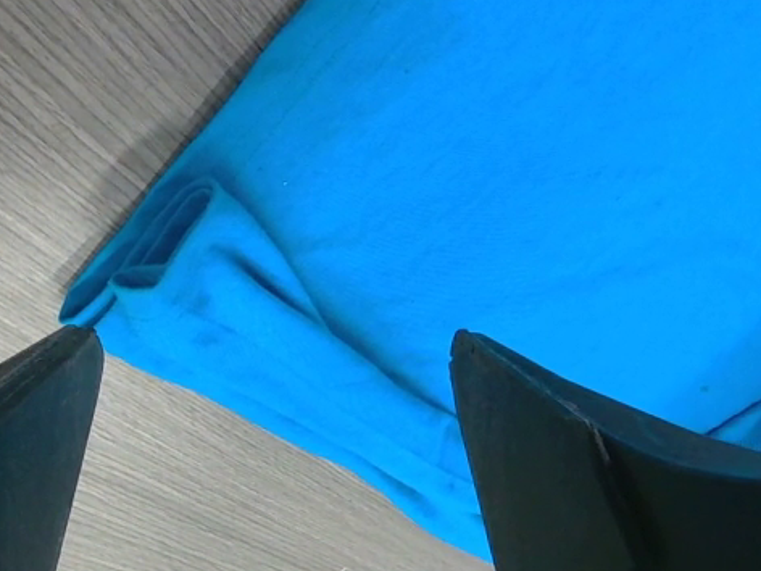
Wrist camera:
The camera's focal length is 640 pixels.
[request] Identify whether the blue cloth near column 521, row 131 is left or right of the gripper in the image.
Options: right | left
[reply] right
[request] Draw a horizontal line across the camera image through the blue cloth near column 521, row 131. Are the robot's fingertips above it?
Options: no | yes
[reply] no
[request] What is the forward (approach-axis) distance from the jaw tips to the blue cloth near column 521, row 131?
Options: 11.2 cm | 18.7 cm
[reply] 11.2 cm
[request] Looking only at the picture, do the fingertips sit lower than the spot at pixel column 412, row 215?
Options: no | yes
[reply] yes
